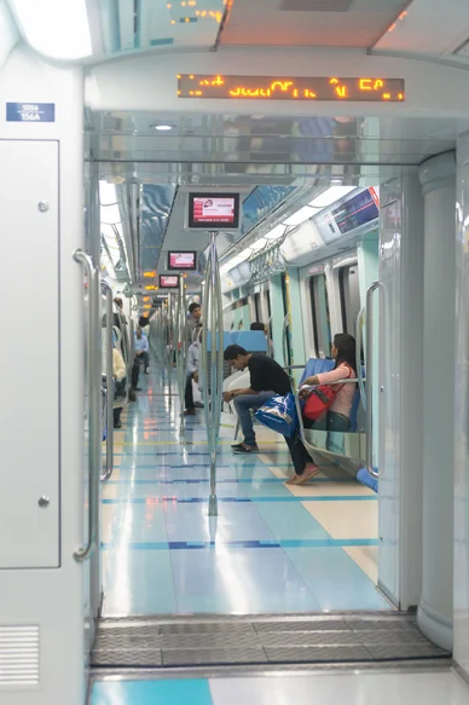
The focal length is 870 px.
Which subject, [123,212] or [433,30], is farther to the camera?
[123,212]

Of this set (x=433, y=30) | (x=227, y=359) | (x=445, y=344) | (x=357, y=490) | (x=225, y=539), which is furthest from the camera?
(x=227, y=359)

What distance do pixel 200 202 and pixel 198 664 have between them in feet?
16.6

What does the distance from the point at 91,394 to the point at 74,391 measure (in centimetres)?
15

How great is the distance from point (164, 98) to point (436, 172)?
4.89 ft

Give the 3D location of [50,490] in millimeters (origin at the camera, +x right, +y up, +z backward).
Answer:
(-688, -515, -3258)

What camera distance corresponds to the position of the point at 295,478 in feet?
28.0

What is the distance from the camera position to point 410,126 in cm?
373

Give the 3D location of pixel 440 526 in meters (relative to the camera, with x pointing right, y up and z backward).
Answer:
(1.02, -0.86, -4.33)

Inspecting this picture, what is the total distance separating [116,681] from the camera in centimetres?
381

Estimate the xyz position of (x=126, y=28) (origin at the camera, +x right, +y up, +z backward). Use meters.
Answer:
(-0.39, 1.17, -3.17)

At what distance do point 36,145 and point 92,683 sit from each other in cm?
228

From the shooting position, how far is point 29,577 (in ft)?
10.7

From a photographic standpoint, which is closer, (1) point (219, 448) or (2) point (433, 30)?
(2) point (433, 30)

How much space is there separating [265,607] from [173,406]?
1211 cm

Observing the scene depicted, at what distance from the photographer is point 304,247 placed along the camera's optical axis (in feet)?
40.2

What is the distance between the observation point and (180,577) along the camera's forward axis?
538 cm

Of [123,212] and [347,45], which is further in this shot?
[123,212]

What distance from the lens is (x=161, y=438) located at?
12108mm

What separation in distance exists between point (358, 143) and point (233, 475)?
5.62 meters

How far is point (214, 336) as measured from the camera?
679cm

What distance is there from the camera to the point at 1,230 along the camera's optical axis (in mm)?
3231

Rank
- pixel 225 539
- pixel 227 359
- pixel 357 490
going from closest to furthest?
1. pixel 225 539
2. pixel 357 490
3. pixel 227 359
